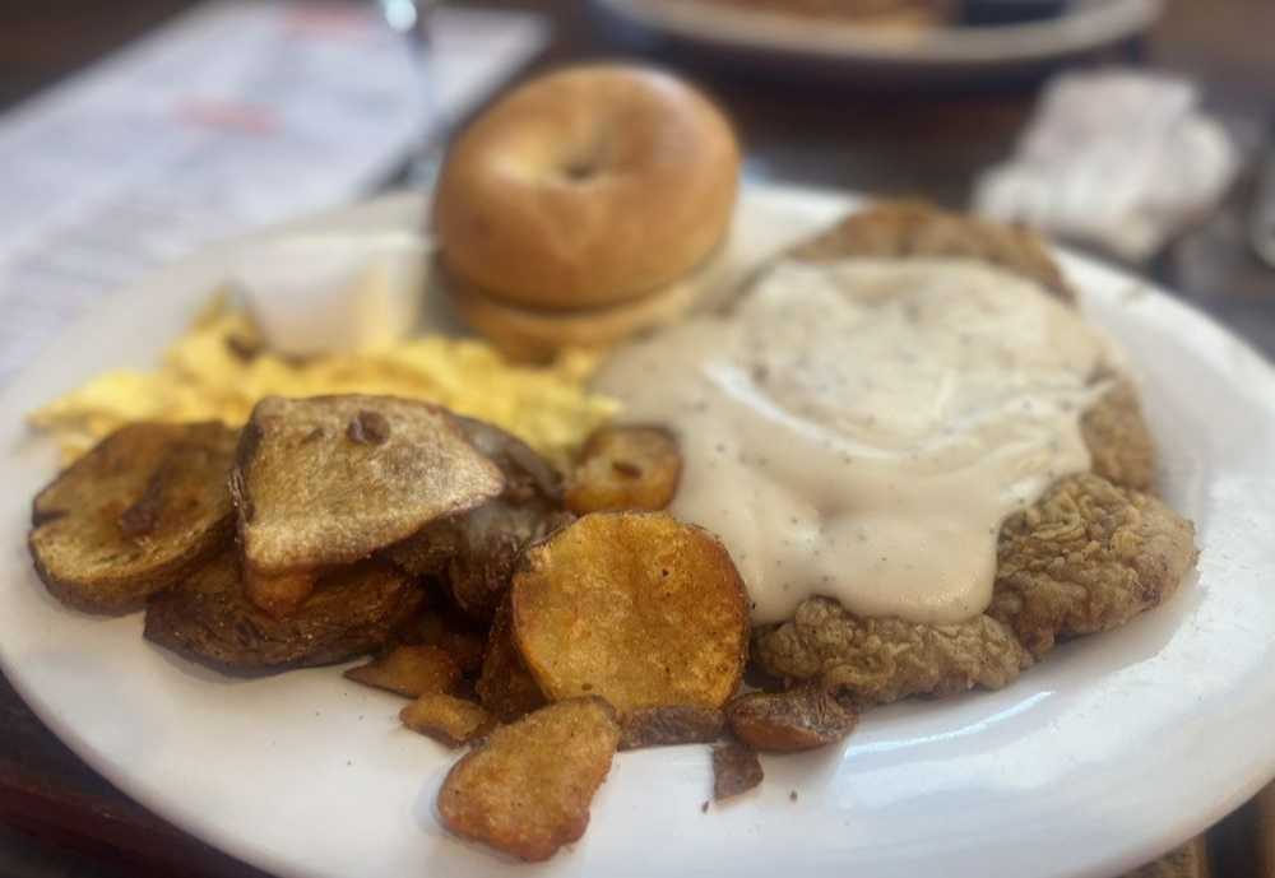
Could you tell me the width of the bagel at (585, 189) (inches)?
3.9 in, roughly.
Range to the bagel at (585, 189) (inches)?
Around 21.0 in.
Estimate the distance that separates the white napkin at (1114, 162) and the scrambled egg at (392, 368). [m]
Straight line: 0.311 m.
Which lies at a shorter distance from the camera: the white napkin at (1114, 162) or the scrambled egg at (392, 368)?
The scrambled egg is closer to the camera.
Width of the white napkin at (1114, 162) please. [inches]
It's about 4.0 in across.
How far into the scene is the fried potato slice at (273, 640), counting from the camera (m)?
The depth is 0.412 m.
